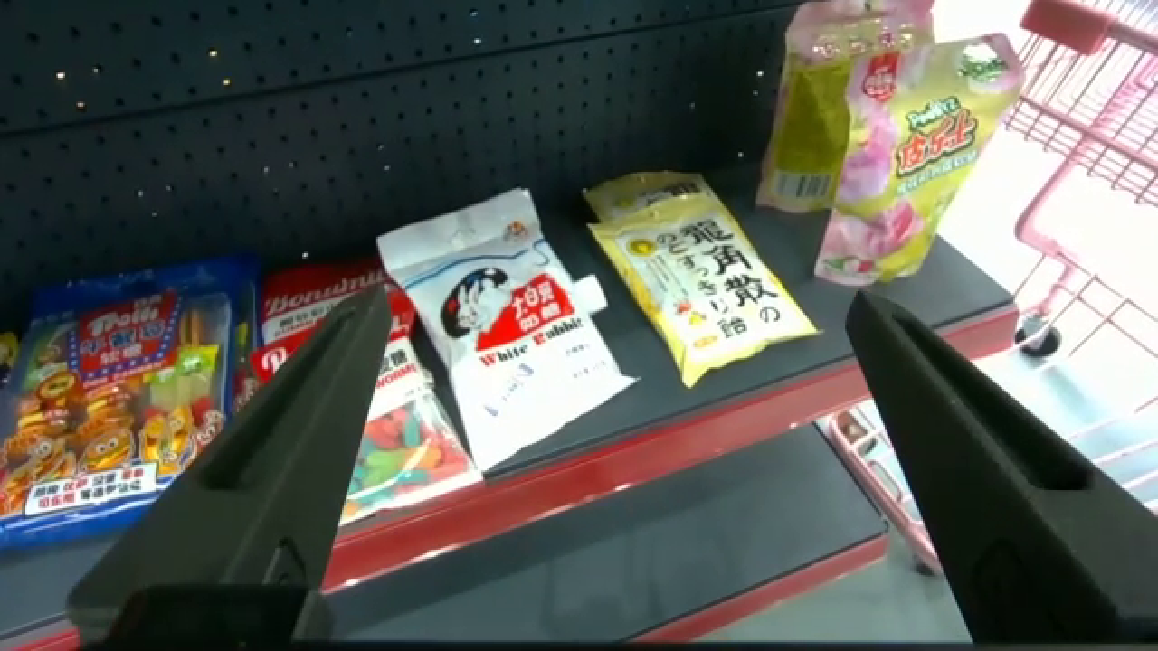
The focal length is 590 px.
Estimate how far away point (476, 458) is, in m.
0.427
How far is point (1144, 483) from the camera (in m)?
0.983
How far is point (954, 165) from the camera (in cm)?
49.5
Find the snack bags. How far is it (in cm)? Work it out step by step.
Location: (525, 344)
Edges: (436, 354), (594, 281)
Apparent span = √((594 - 436)² + (354 - 281)²) = 174 px
Real span ≈ 14.5 cm
Depth = focal length × real span / apparent span = 590 × 14.5 / 174 = 49.2 cm
